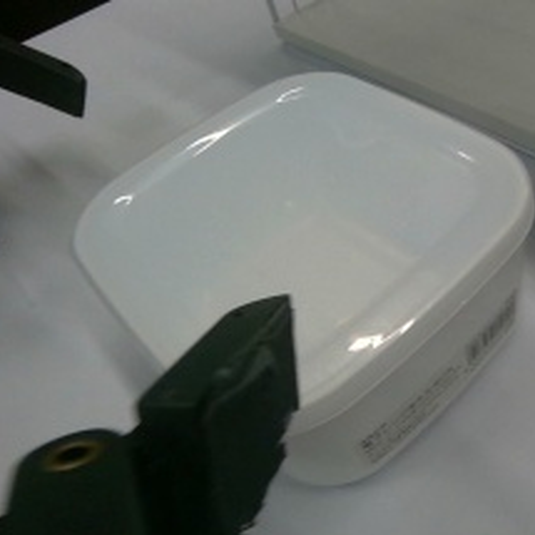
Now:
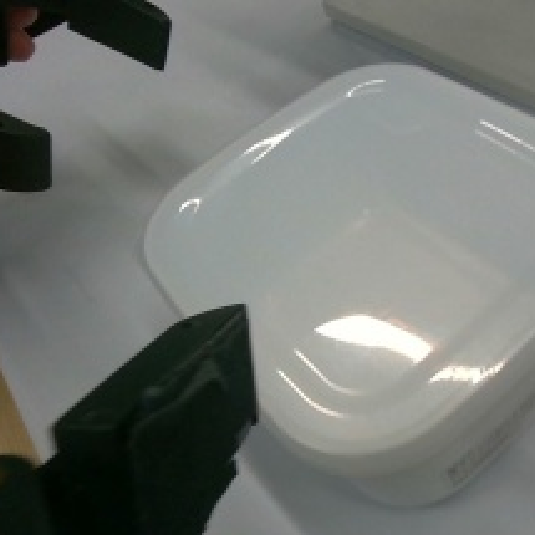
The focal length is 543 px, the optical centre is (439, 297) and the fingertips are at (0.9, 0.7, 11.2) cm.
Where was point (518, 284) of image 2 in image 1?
[422, 263]
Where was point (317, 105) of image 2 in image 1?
[250, 109]
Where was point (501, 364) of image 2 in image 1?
[400, 332]
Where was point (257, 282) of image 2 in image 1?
[195, 280]
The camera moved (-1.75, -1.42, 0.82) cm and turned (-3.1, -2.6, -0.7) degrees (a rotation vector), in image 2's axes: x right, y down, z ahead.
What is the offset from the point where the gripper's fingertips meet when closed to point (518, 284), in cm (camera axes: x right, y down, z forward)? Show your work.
Same point in image 1: (422, 263)
Lens distortion: small
Without the rotation = (422, 263) rotated by (3.1, 2.6, 0.7) degrees = (447, 233)
Shift in x = 447 - 518 = -71 px
Pixels from centre = 447 - 439 = 8 px
Depth = (focal length × move right - pixels from centre × move ahead) / shift = (543 × (-1.75) - 8 × 0.82) / (-71) = (-950.25 - 6.56) / (-71) = -956.81 / (-71) = 13.5 cm
Right of the camera = (x - centre x) × depth / focal length = (518 - 439) × 13.5 / 543 = 2.0 cm
Down from the camera = (y - centre y) × depth / focal length = (284 - 297) × 13.5 / 543 = -0.3 cm
From the fingertips = (right, down, depth) - fingertips = (2.0, -0.3, 13.5) - (0.9, 0.7, 11.2) = (1.1, -1.0, 2.3) cm
Between the fingers? no
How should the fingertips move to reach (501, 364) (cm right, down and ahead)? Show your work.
Same point in image 1: (400, 332)
Lens distortion: small
Without the rotation = (400, 332) rotated by (3.1, 2.6, 0.7) degrees = (425, 302)
Shift in x = 425 - 501 = -76 px
Pixels from centre = 425 - 439 = -14 px
Depth = (focal length × move right - pixels from centre × move ahead) / shift = (543 × (-1.75) - (-14) × 0.82) / (-76) = (-950.25 - (-11.48)) / (-76) = -938.77 / (-76) = 12.4 cm
Right of the camera = (x - centre x) × depth / focal length = (501 - 439) × 12.4 / 543 = 1.4 cm
Down from the camera = (y - centre y) × depth / focal length = (364 - 297) × 12.4 / 543 = 1.5 cm
From the fingertips = (right, down, depth) - fingertips = (1.4, 1.5, 12.4) - (0.9, 0.7, 11.2) = (0.5, 0.8, 1.2) cm
Between the fingers? maybe
